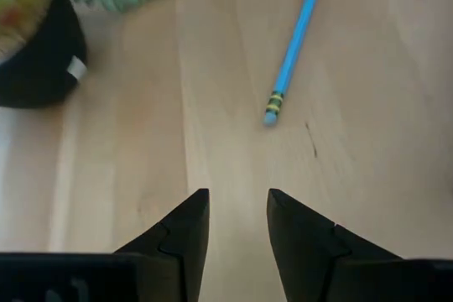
Query: how far left-right is the blue pencil relative to the hand
Give it in cm. A rough figure will do. Return JSON. Use signs: + is right.
Result: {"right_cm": 4}
Query: Q: lateral offset of the potted plant located at 15,43 from the end effector's fingertips. Give it in cm. A rough figure will do. Return JSON. Positive means right.
Result: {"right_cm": -12}
Query: Give the up/down error between the gripper's forward axis and the blue pencil, measured in the wrist camera view. Give it in cm. A rough figure will do. Return JSON. Positive means up.
Result: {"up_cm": 5}
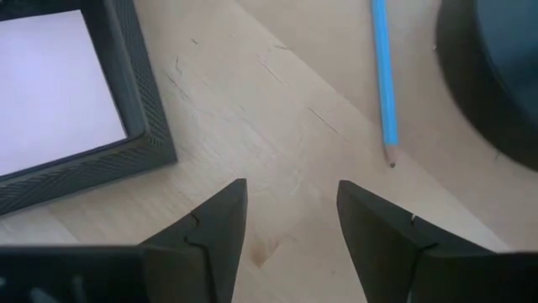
Query: how far left-right is the pencil relative to the hand
Give it in cm. A rough figure will do. Return JSON. Count right as positive.
Result: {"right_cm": 6}
Query: Give the up/down error between the gripper's forward axis and the pencil, measured in the wrist camera view. Give it in cm. A rough figure will do. Return JSON. Count up as positive.
Result: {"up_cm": 2}
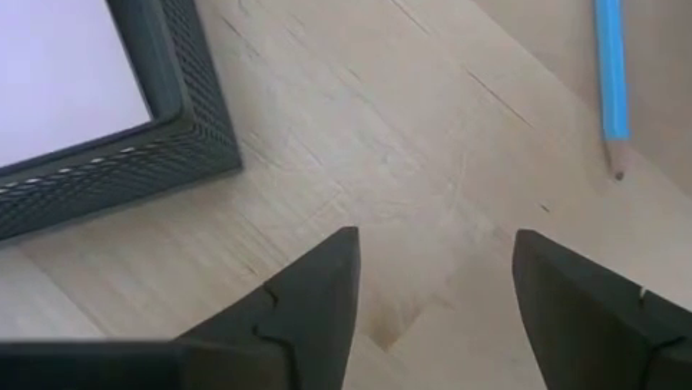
Query: how far left-right is the pencil relative to the hand
Give it in cm. A rough figure will do. Return JSON. Count right as positive.
Result: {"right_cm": 6}
Query: Give the up/down error between the gripper's forward axis and the pencil, measured in the wrist camera view. Give it in cm. A rough figure will do. Return JSON. Count up as positive.
Result: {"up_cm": 5}
